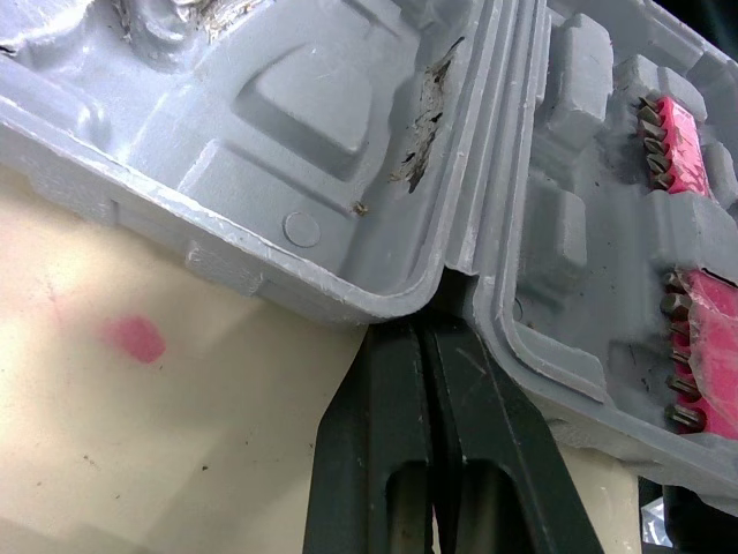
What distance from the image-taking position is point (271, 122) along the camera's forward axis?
0.312 ft

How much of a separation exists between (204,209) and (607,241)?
10.8cm

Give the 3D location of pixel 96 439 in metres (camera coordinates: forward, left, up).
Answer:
(0.069, 0.043, -0.024)

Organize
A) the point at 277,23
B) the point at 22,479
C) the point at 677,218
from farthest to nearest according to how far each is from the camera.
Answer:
the point at 677,218 → the point at 277,23 → the point at 22,479

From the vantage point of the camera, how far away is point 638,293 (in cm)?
12.0

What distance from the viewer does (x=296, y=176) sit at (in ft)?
0.32

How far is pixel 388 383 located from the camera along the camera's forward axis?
0.07 metres

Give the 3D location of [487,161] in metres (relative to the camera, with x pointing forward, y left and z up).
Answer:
(0.101, -0.026, 0.027)

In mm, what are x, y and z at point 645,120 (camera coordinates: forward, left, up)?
(156, -96, 56)

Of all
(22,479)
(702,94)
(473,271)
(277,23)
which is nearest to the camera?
(22,479)

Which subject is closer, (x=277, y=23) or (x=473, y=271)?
(x=473, y=271)

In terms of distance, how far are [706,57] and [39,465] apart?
25.5cm

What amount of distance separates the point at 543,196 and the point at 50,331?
0.367 ft

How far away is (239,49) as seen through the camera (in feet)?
0.32

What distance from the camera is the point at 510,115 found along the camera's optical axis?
111 millimetres

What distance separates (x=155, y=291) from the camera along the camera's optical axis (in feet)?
0.27

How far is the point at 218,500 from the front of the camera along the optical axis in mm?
74

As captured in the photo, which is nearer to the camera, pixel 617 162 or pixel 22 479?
pixel 22 479

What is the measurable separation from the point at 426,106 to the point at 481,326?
64 millimetres

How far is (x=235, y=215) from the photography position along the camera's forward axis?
8.6 cm

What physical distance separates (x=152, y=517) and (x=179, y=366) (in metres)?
0.02

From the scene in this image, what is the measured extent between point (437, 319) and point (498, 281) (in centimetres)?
1.4

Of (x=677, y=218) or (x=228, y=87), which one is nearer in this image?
(x=228, y=87)
